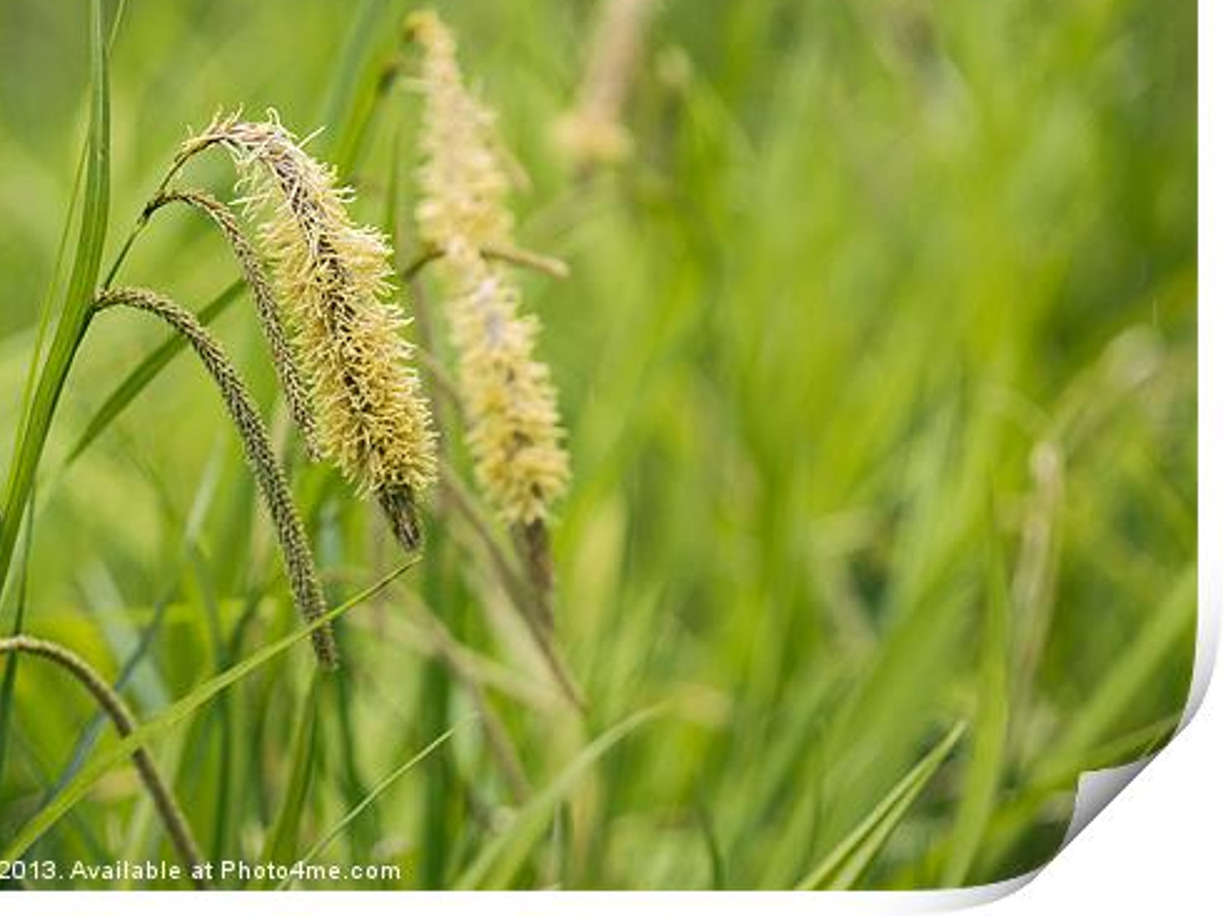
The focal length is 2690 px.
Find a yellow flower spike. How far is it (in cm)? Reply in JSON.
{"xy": [335, 315], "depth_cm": 60.6}
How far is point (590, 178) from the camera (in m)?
0.941
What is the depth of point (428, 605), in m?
0.803
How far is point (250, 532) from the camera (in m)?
0.779
